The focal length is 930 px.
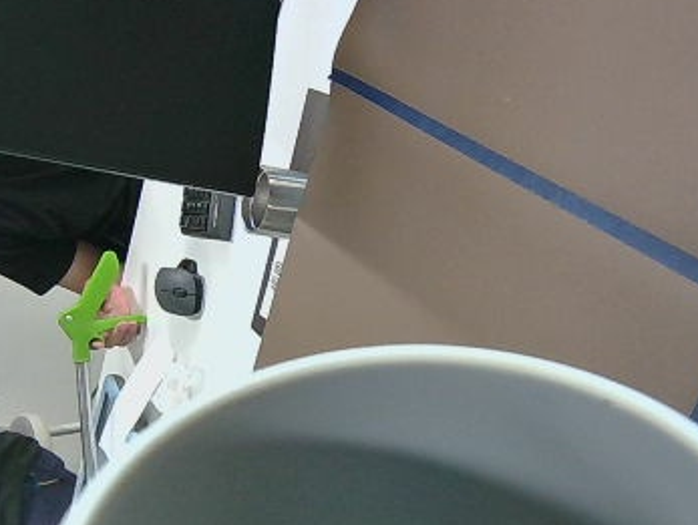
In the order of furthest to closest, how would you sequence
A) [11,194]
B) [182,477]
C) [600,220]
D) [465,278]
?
[11,194] > [465,278] > [600,220] > [182,477]

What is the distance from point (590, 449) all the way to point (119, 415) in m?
1.215

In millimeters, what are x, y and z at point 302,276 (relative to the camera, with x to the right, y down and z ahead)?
(-36, 11, 721)

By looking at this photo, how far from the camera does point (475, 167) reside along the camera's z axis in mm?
553

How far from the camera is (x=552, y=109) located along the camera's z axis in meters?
0.502

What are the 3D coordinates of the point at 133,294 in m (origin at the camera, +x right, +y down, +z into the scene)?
(-0.320, 0.048, 1.375)

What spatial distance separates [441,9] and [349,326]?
0.221 meters

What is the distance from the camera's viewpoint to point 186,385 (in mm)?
1139

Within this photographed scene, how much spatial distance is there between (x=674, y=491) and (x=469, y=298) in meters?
0.423

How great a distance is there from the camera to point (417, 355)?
131mm

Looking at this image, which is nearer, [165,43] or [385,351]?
[385,351]

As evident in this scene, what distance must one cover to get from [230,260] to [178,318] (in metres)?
0.166

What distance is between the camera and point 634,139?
0.450m

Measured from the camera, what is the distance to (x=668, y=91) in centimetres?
43.5

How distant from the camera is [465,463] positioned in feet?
0.448

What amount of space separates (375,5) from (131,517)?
1.972 ft

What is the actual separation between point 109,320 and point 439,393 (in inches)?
48.07

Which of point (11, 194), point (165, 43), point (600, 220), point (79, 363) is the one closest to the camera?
point (600, 220)

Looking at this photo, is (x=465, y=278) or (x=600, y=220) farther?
(x=465, y=278)

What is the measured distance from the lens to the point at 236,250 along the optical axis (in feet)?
3.529

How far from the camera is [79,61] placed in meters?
0.657

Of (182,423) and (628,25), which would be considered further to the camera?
(628,25)

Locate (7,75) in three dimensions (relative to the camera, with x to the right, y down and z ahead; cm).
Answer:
(-23.0, -12.6, 62.9)
